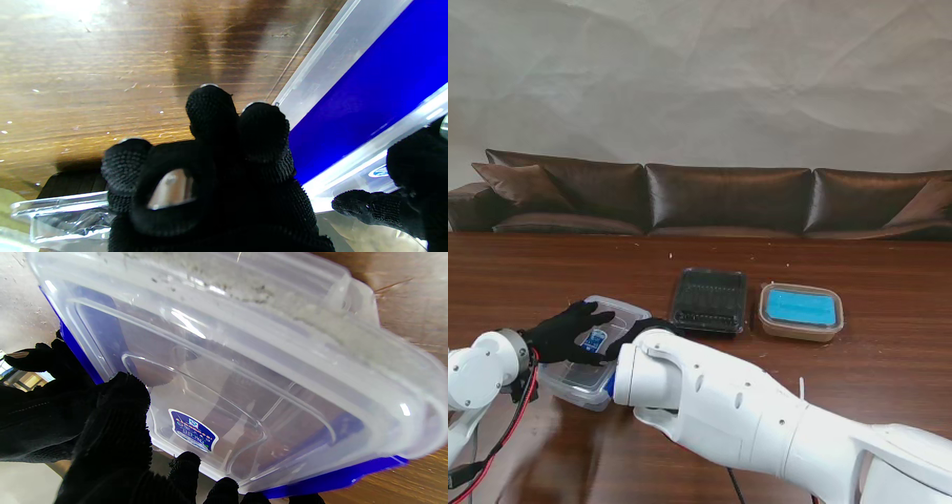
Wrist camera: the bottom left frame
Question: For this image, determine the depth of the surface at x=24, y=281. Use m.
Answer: 0.23 meters

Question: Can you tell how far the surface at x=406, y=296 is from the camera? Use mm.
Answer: 80 millimeters

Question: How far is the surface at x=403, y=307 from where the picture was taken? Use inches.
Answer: 3 inches

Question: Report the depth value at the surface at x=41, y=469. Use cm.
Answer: 56 centimeters

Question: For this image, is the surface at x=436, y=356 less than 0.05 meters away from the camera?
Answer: no

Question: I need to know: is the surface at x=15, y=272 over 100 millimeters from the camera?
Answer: yes

